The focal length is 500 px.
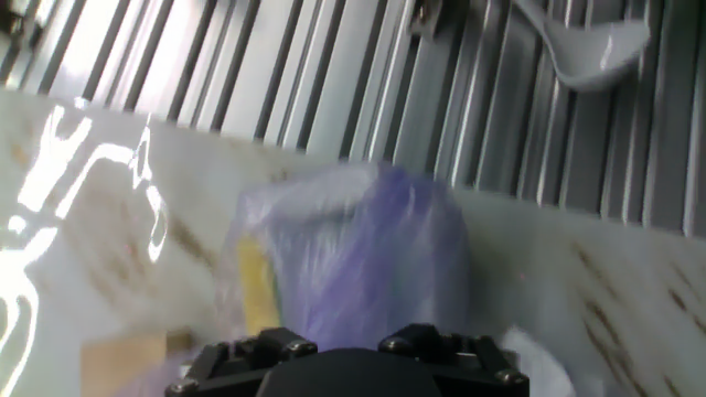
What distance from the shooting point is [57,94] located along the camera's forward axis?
0.424 m

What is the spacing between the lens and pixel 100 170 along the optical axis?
41.1cm

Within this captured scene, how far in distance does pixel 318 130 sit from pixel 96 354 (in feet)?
0.790

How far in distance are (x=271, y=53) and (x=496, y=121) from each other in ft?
0.679

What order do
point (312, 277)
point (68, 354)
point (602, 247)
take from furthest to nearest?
point (602, 247), point (68, 354), point (312, 277)

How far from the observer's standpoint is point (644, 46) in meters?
0.455

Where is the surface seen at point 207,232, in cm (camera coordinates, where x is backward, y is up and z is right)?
(-40.2, -3.1, -11.9)

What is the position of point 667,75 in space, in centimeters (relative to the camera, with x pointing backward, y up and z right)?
(-45.1, 10.7, 28.1)

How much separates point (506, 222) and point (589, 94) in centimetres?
14.1

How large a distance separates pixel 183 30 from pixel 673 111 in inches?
17.31

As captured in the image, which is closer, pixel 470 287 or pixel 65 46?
pixel 470 287

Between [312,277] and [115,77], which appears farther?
[115,77]

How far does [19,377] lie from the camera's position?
1.217ft

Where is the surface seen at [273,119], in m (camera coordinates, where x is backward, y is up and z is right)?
(-0.428, 0.064, -0.071)

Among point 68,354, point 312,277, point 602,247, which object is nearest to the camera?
point 312,277

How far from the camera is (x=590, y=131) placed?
435mm

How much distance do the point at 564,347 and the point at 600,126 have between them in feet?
0.630

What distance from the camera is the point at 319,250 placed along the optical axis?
1.013ft

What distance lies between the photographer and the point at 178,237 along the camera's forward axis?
15.76 inches

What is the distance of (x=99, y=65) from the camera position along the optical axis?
0.432 m

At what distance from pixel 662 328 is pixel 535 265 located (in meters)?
0.110

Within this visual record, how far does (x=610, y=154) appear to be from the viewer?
0.433 m

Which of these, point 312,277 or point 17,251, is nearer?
point 312,277
